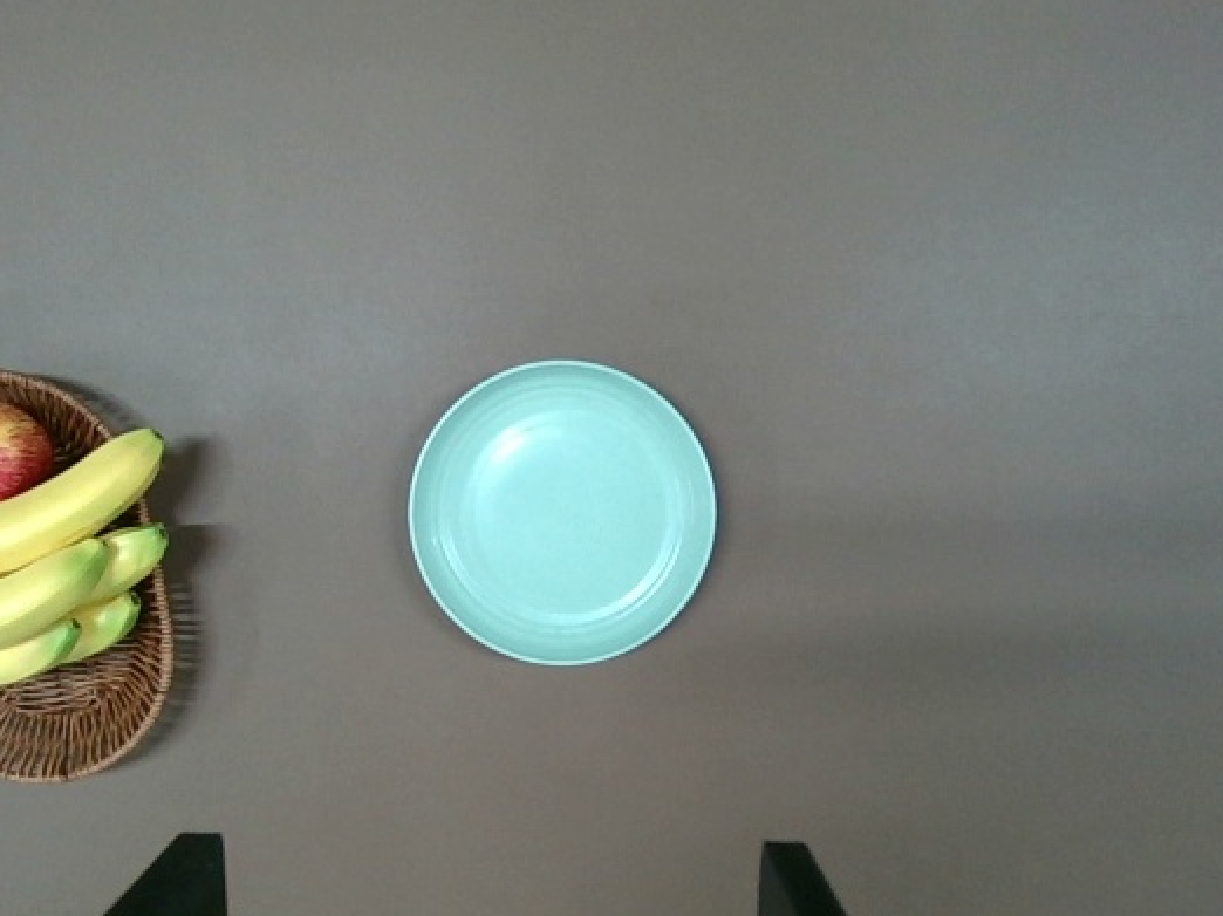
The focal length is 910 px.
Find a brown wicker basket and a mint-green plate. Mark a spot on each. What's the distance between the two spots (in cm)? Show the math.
Brown wicker basket: pixel (57, 727), depth ≈ 63.3 cm
Mint-green plate: pixel (561, 500), depth ≈ 60.8 cm
Gap in the image plane ≈ 38.7 cm
Depth gap = 63.3 - 60.8 = 2.5 cm
Straight-line distance = √(gap in the image plane² + depth gap²) = √(38.7² + 2.5²) = 38.8 cm
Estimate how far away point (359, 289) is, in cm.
59.5
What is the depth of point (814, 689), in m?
0.626
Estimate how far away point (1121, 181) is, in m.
0.571
